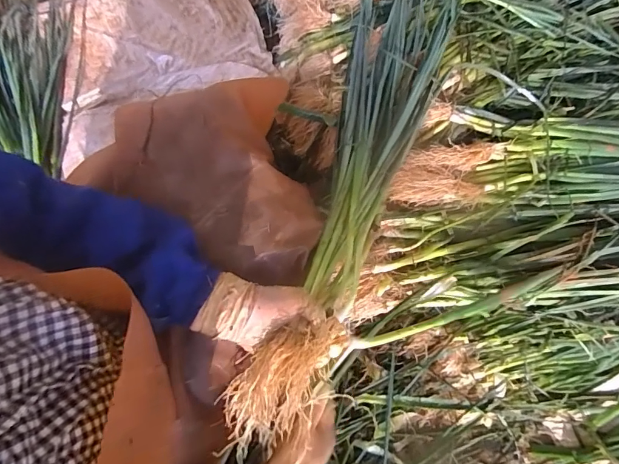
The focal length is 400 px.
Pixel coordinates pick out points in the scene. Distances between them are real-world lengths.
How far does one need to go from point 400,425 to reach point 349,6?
2.596 feet

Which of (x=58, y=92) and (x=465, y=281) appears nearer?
(x=465, y=281)

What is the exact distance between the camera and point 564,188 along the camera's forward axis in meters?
0.660

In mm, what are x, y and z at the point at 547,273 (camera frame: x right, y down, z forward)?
(410, 70, 662)

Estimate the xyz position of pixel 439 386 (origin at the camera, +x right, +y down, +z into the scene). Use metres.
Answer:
(0.244, 0.283, 0.748)

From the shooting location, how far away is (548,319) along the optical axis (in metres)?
0.700

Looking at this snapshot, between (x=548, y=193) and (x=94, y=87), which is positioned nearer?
(x=548, y=193)

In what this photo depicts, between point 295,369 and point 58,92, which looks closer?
point 295,369

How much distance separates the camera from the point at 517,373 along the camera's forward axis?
0.741m

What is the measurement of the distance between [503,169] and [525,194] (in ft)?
0.184

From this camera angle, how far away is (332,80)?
71.1 cm

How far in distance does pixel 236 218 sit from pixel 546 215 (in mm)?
535

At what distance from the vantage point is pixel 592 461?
28.78 inches

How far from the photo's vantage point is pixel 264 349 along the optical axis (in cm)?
43.1

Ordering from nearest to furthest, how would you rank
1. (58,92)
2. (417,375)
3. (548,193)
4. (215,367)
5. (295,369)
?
(295,369) → (215,367) → (548,193) → (417,375) → (58,92)

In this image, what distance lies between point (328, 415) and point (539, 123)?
563mm

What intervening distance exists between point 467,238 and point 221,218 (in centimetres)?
41.5

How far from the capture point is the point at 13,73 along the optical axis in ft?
2.999

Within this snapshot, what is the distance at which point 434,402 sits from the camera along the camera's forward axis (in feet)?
2.416

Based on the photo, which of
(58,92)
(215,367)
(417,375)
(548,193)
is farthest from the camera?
(58,92)

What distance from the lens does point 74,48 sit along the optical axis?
0.952 metres

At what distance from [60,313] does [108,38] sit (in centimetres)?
88.2

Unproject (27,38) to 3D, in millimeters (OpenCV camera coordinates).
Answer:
(-648, -452, 962)
